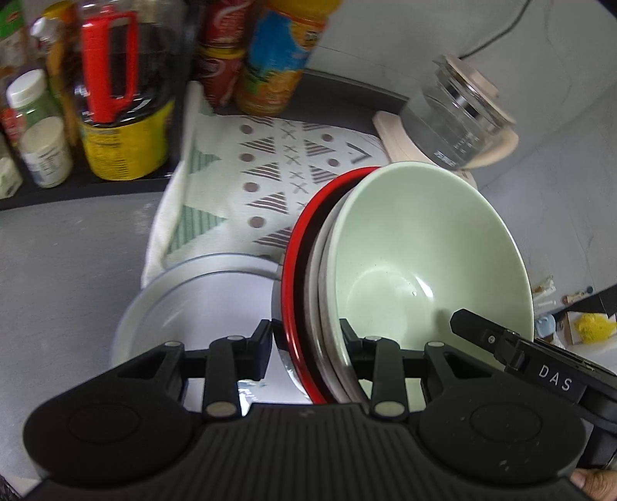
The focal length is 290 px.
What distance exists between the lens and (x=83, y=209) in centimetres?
23.6

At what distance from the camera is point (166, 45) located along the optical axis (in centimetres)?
15.9

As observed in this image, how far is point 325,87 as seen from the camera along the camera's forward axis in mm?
420

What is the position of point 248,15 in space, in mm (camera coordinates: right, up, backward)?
(-68, 285, -240)

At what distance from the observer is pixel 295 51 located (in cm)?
27.1

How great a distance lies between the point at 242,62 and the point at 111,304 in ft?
1.065

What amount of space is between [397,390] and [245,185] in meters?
0.293

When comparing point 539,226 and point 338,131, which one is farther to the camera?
point 539,226

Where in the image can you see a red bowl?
(294, 269)

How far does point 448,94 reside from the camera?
321 millimetres

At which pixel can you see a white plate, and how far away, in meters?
(201,304), 0.240 meters

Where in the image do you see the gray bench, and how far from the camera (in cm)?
[69, 262], 21.2 cm

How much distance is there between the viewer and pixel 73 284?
0.207 meters

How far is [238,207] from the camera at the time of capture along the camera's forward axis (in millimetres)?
304

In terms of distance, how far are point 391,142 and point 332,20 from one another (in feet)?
0.729

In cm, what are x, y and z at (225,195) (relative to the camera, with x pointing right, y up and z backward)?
(-9.0, 6.9, -30.4)

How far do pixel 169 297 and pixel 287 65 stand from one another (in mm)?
292

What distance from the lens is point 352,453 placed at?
4.6 cm

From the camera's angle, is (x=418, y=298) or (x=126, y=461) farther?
(x=418, y=298)

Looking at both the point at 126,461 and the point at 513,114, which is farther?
the point at 513,114
